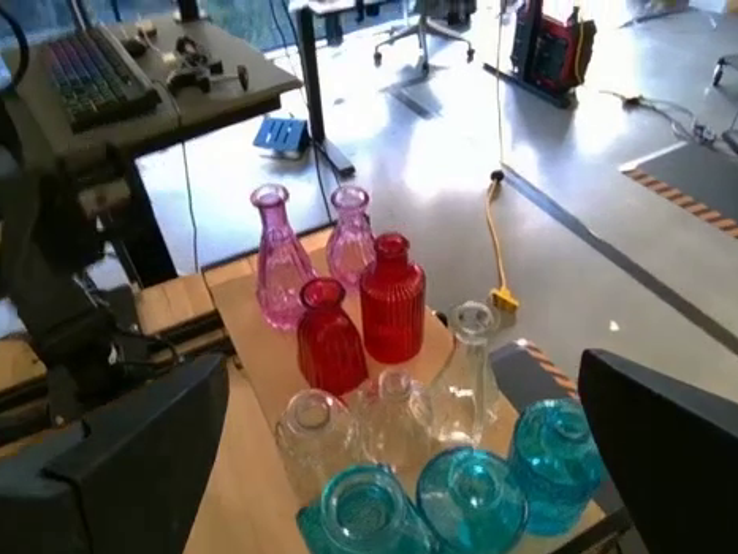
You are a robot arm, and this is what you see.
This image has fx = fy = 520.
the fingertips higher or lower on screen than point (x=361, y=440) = higher
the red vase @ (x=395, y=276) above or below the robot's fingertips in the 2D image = above
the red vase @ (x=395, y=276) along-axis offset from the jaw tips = 31.2 cm
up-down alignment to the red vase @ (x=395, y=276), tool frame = 8.9 cm down
